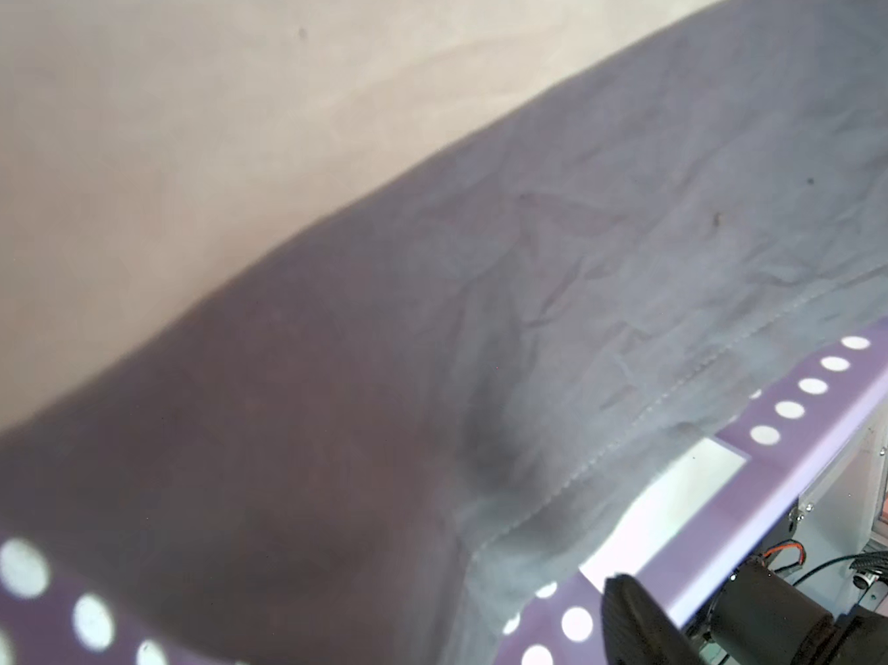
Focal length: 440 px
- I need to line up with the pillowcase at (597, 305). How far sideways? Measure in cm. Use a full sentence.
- Lining my fingers up with the pillowcase at (597, 305) takes a sideways move of 2.4 cm to the right.
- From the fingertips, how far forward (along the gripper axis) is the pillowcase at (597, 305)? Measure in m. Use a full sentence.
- Along the tool axis, the pillowcase at (597, 305) sits beyond the tool tip by 0.021 m.
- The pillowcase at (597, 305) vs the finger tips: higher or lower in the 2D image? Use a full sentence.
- The pillowcase at (597, 305) is higher in the 2D image.
